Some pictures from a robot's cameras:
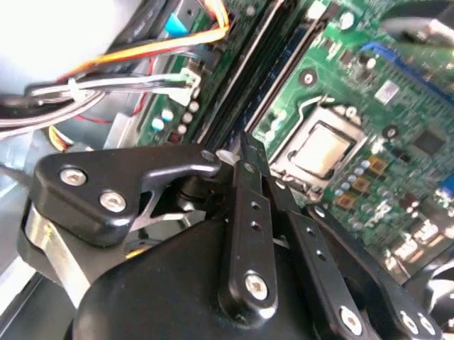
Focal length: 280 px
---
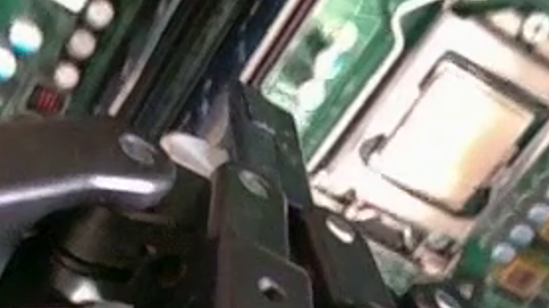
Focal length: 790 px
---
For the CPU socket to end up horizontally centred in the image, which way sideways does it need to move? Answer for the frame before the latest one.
Left
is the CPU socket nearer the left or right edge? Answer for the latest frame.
Right
